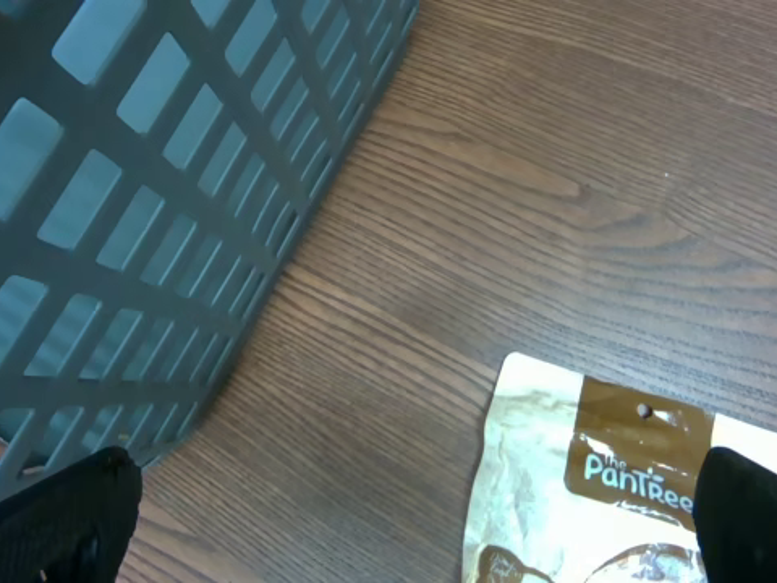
I'm trying to aim at the grey basket at (x=123, y=131) — tell me the sideways and up/down shift.
a: 0.075 meters to the right, 0.050 meters down
b: 0.075 meters to the left, 0.050 meters down
c: 0.075 meters to the left, 0.050 meters up
d: 0.075 meters to the right, 0.050 meters up
c
How much distance separates the camera from the brown-and-cream Pantree snack pouch at (x=598, y=446)?
a: 0.516 meters
b: 1.006 meters
c: 0.265 meters
c
Find the distance between the grey basket at (x=123, y=131) and the camera.
a: 0.246 meters
b: 0.139 meters
b
Horizontal alignment with the brown-and-cream Pantree snack pouch at (x=598, y=446) requires moving which way, left or right?
a: right
b: left
a
